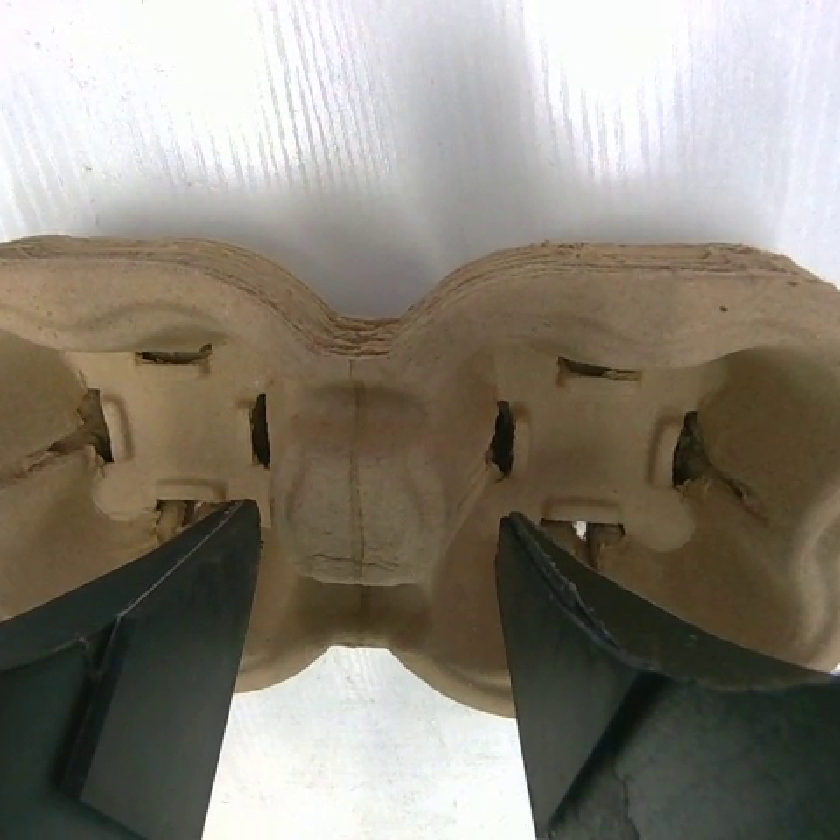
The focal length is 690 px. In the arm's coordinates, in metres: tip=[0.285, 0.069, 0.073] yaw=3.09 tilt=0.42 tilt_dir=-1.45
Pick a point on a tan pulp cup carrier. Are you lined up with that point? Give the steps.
Tan pulp cup carrier: pixel (711, 424)
Where the gripper would land: (372, 507)
Offset right in the picture ≈ 0.078 m
Offset up in the picture ≈ 0.011 m
Picture right, in the arm's axes = (cos(yaw), sin(yaw)) = (cos(3.09), sin(3.09)) = (-0.999, 0.052)
Picture up, in the arm's axes = (-sin(yaw), cos(yaw)) = (-0.052, -0.999)
Move = offset right × picture right + offset up × picture up = 0.078 × (-0.999, 0.052) + 0.011 × (-0.052, -0.999) = (-0.078, -0.007) m
New position = tip + move = (0.285, 0.069) + (-0.078, -0.007) = (0.207, 0.062) m
Length of the move = √((-0.078)² + (-0.007)²) = 0.078 m
Lined up (within 0.02 m)? 0.078 ≥ 0.02, so no
